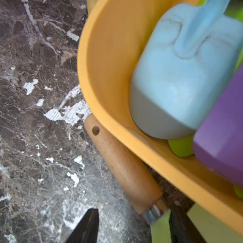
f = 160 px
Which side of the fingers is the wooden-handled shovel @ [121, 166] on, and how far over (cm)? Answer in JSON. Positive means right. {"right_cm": -0.7}
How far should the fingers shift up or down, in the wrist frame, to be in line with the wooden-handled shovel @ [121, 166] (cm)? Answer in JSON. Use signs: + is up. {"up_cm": 1.6}
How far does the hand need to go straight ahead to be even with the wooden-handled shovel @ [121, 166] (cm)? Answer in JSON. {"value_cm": 2.5}
